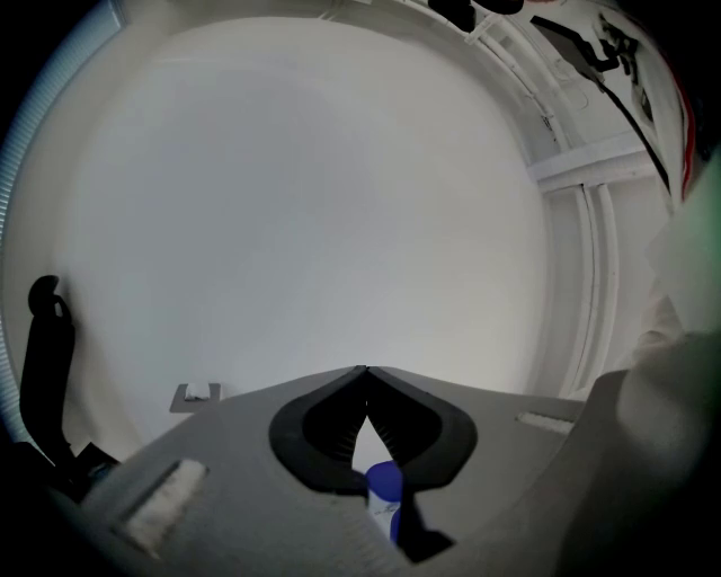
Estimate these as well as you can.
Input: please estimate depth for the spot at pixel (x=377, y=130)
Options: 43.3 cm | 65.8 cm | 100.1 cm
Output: 43.3 cm
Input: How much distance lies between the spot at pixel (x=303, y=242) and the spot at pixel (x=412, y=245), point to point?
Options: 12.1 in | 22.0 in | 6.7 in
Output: 12.1 in
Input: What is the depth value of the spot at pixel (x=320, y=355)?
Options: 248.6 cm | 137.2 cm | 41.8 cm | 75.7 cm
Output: 41.8 cm
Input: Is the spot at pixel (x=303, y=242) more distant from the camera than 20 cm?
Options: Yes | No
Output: Yes
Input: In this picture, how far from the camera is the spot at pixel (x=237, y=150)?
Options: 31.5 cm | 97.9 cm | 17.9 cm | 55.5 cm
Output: 31.5 cm
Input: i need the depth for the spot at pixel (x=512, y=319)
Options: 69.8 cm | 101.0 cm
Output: 69.8 cm
